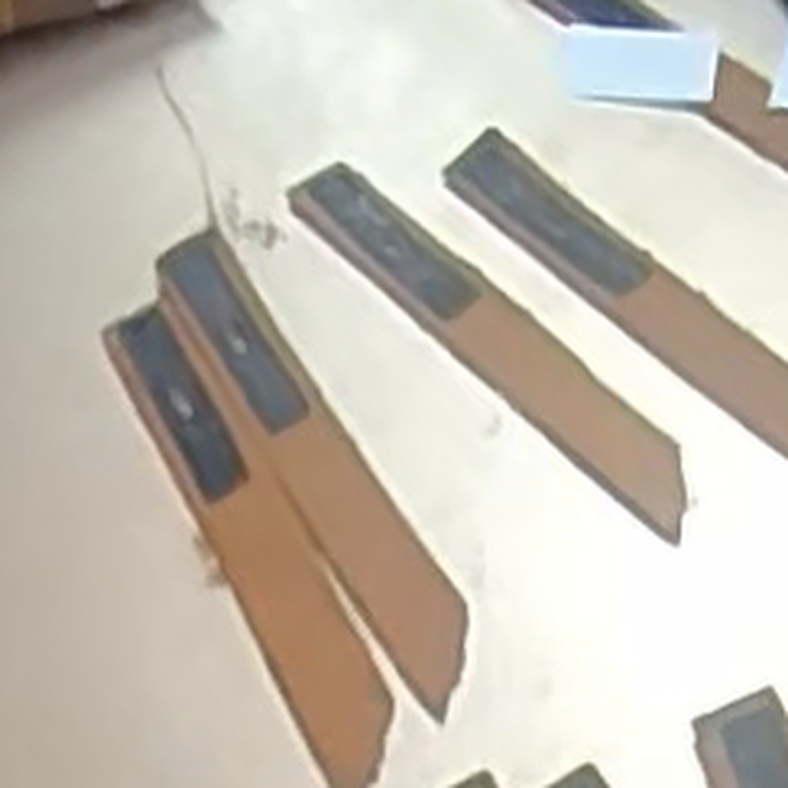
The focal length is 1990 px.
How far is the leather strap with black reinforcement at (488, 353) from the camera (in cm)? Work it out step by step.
Edge pixels: (307, 178), (686, 513)
True span: about 10.5 cm
Span in the image = sqrt((686 - 307)^2 + (513 - 178)^2) = 506 px
Depth = focal length * true span / span in the image = 1990 * 10.5 / 506 = 41.3 cm
